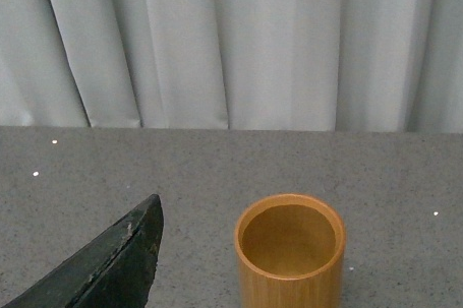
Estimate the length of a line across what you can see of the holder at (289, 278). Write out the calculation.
Real size: about 7.0 cm
Edges: (239, 273), (342, 273)
Size in pixels = 342 - 239 = 103 px
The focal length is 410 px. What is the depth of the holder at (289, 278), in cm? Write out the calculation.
Distance from the camera = focal length * real size / size in pixels = 410 * 7.0 / 103 = 27.9 cm
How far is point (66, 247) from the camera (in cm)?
44.3
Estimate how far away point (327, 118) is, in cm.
63.7
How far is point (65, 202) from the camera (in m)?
0.502
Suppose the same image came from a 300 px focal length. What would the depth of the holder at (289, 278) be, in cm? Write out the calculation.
Distance from the camera = focal length * real size / size in pixels = 300 * 7.0 / 103 = 20.4 cm
